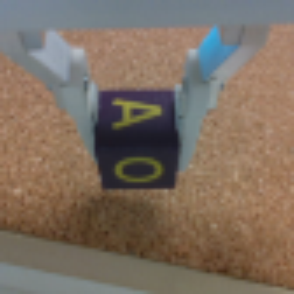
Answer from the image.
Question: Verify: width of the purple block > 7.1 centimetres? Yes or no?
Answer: no

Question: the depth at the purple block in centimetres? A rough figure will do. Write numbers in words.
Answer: sixteen centimetres

